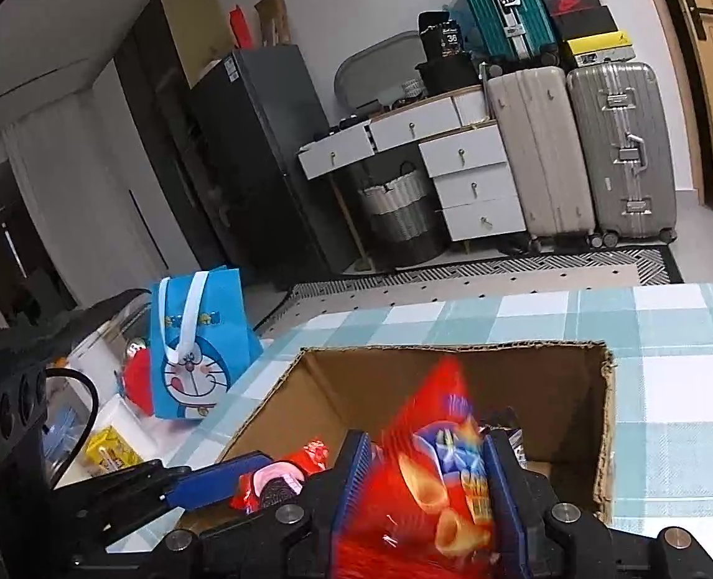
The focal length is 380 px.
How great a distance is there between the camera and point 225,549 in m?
0.069

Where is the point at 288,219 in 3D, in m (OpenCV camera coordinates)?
(-0.402, -0.412, 2.210)

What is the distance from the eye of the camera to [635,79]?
3.238ft

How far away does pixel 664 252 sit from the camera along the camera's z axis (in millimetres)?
1148

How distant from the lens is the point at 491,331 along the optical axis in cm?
38.0

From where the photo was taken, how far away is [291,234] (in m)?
2.266

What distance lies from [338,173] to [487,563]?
2.170 meters

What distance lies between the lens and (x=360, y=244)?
89.38 inches

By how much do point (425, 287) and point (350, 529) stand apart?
1.643 meters

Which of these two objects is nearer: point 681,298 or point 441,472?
point 441,472

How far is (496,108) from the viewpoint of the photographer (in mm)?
1376

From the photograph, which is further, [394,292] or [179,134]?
[179,134]

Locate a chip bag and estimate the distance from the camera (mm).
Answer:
[426,515], 81 mm

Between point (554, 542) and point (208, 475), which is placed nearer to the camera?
point (554, 542)

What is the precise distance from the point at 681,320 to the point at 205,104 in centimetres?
252.5

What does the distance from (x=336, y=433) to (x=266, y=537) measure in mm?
204

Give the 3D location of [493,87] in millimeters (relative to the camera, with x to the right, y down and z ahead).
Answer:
(508, -849, 1337)

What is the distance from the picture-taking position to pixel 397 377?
8.86 inches
